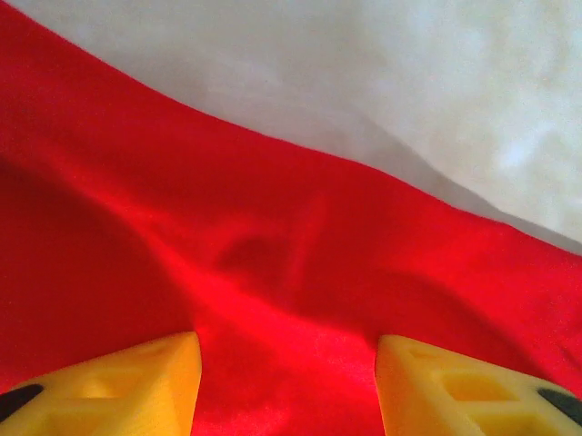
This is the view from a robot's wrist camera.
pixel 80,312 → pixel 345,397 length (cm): 8.8
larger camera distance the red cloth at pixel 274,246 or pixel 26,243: red cloth at pixel 274,246
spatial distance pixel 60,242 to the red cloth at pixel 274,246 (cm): 5.1
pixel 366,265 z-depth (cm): 11.3
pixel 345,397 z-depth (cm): 12.2
